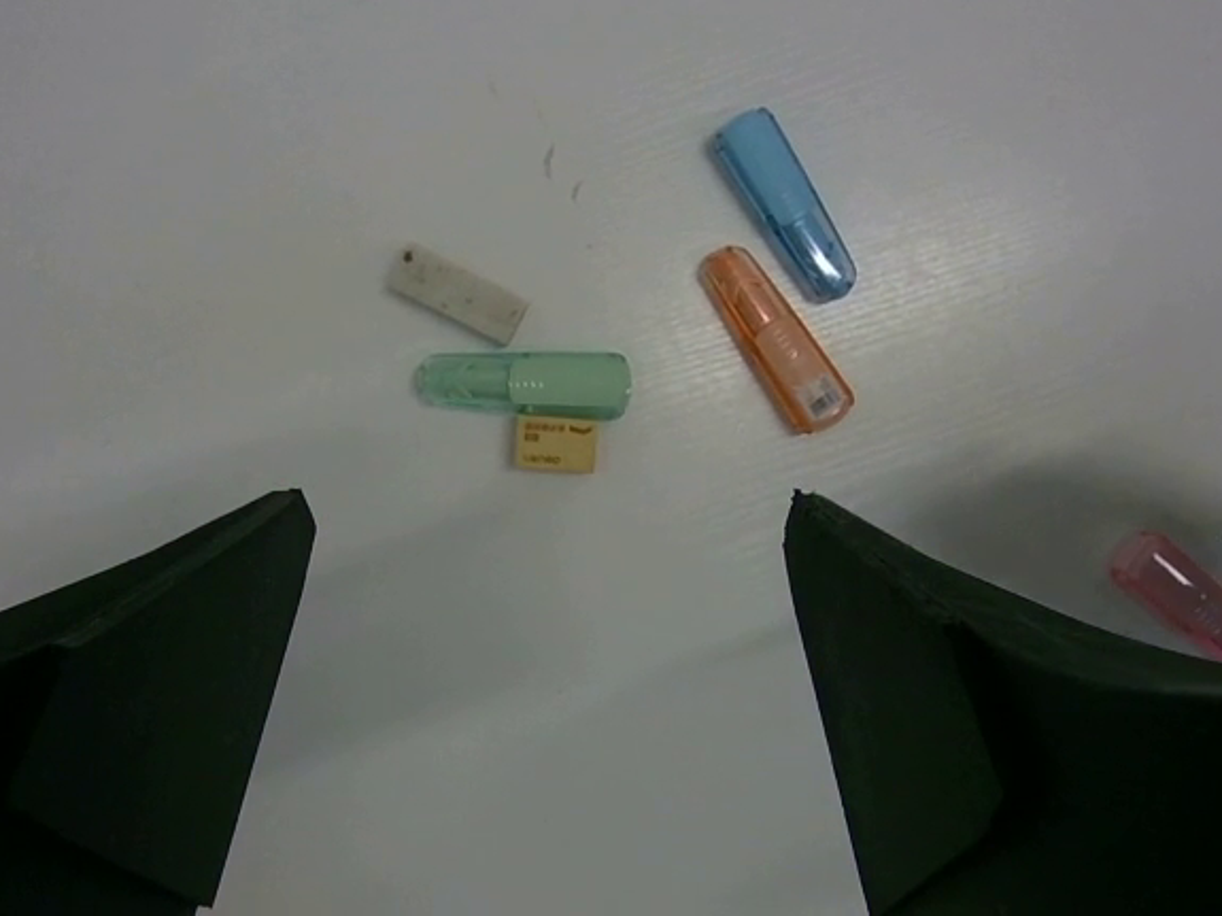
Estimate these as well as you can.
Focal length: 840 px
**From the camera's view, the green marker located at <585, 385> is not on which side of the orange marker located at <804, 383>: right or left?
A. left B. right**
B

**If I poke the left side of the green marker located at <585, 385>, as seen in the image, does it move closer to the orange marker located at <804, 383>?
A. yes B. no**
A

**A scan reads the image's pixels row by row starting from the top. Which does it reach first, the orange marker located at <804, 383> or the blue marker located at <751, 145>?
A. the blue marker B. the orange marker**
A

